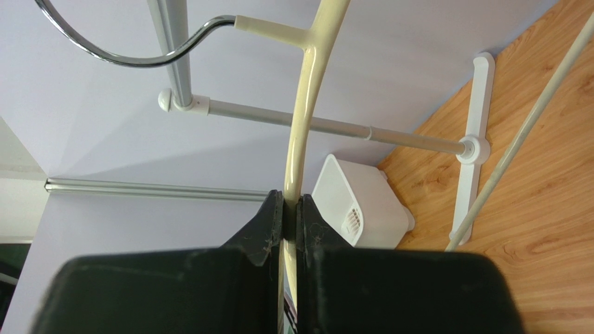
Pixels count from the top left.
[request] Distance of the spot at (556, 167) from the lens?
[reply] 45.7 centimeters.
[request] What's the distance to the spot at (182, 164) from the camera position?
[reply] It's 84.7 centimeters away.
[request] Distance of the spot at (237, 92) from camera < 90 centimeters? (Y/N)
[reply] Y
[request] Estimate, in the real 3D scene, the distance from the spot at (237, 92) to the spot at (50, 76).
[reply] About 34.3 centimeters, straight-line.
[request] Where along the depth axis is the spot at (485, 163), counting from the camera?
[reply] 57.1 centimeters.
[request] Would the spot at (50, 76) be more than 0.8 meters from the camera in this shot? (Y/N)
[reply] N
